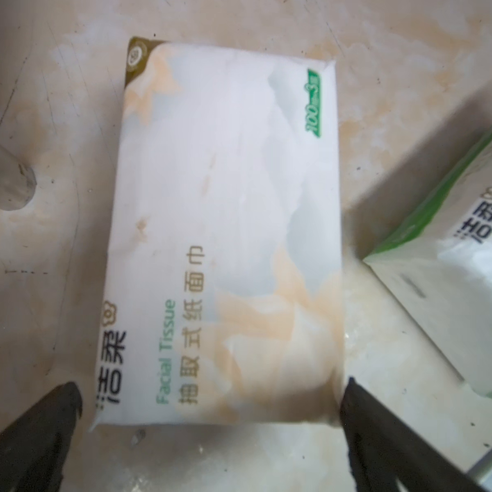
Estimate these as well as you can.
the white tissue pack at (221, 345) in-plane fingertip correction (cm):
0.5 to the right, 2.2 up
